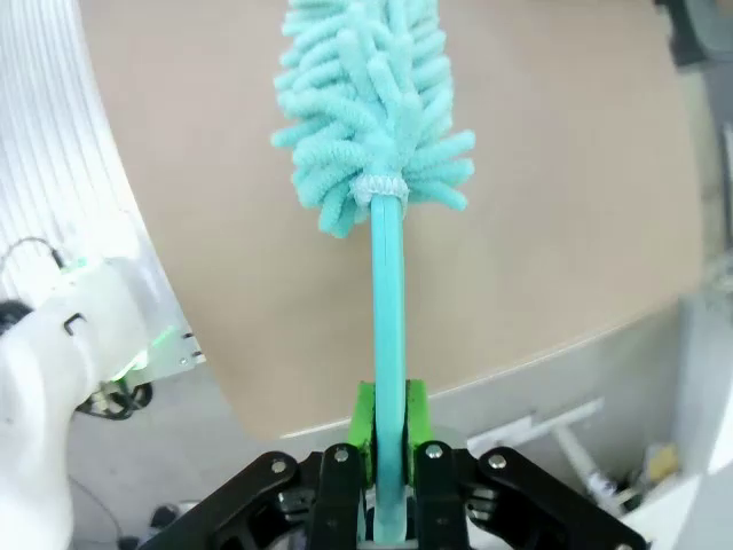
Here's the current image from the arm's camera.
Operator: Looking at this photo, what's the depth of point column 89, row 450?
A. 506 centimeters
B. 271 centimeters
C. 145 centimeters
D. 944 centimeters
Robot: C
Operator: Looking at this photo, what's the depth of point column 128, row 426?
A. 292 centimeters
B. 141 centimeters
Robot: B
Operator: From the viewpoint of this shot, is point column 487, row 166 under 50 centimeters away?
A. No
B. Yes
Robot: B
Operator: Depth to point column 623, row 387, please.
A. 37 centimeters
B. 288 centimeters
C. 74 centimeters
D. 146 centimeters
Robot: D
